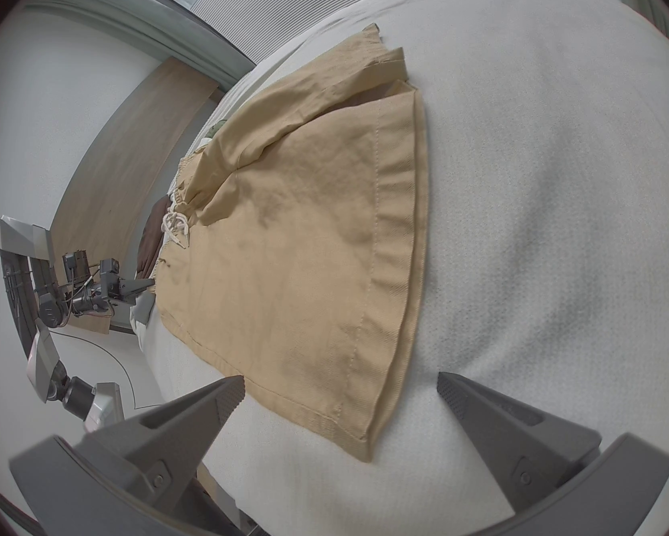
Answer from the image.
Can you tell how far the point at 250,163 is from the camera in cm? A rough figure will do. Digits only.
18
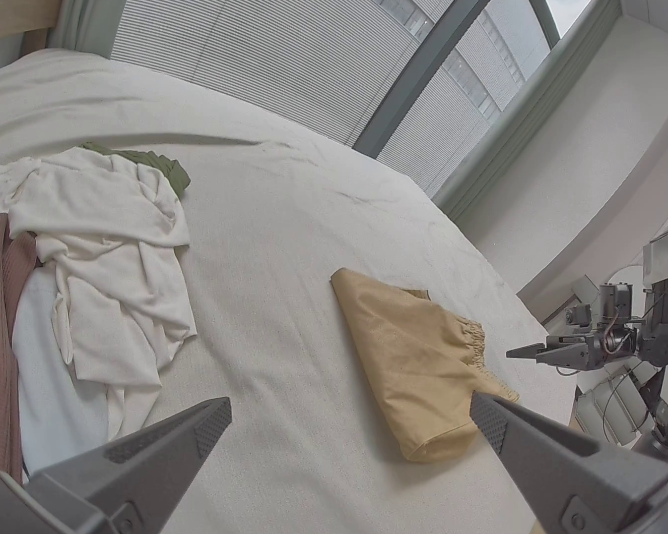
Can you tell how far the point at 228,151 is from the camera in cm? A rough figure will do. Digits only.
49
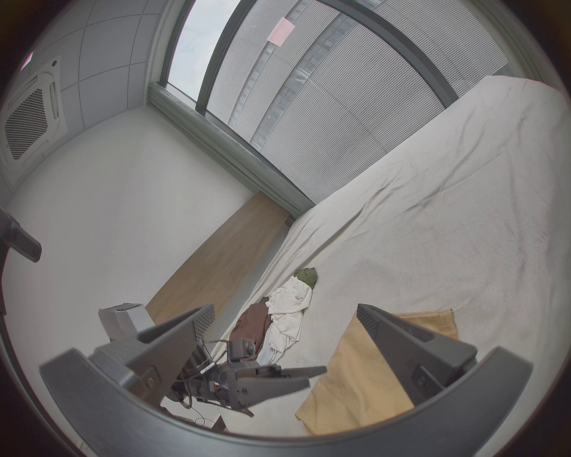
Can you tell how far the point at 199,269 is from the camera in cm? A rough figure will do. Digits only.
95
